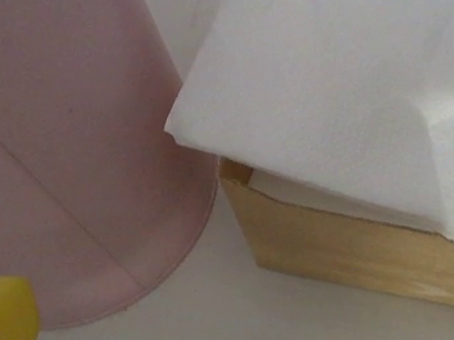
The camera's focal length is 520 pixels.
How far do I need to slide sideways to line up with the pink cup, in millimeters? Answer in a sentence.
It comes to 54 millimetres left.

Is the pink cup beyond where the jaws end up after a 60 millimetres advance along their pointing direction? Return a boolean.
false

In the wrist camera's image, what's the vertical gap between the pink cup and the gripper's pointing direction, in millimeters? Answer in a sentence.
Nudge it 34 millimetres up.

